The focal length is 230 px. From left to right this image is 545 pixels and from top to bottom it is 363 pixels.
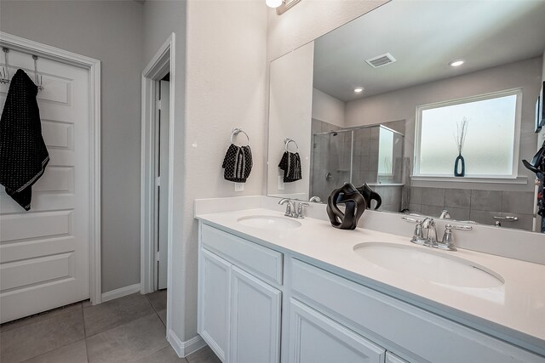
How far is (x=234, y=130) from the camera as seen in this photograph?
62.9 inches

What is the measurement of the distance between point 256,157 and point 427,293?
4.66ft

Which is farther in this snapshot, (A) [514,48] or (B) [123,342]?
(B) [123,342]

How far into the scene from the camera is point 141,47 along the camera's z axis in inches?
83.0

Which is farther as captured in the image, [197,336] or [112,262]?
[112,262]

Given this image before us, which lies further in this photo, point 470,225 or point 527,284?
point 470,225

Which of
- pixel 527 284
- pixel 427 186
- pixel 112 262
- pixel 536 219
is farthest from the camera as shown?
pixel 112 262

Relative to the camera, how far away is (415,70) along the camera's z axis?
1093 mm

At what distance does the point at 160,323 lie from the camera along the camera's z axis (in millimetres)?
1746

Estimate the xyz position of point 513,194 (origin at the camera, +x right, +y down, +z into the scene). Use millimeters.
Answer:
(892, 47, 844)

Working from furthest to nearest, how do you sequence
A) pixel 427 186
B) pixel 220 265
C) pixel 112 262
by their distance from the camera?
1. pixel 112 262
2. pixel 220 265
3. pixel 427 186

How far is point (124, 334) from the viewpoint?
1.60 meters

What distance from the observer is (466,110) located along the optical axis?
93 cm

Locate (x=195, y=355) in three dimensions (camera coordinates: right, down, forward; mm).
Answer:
(-484, 1096, 1434)

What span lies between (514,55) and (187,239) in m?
1.74

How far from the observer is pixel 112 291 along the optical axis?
2039 mm

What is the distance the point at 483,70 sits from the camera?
899 mm

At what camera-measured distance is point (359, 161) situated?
1.29 meters

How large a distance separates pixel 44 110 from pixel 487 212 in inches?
109

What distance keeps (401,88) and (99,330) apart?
97.4 inches

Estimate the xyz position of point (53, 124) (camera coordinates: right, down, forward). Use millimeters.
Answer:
(-1689, -440, 1759)

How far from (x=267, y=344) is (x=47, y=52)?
2434 mm

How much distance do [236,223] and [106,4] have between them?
2.19 meters
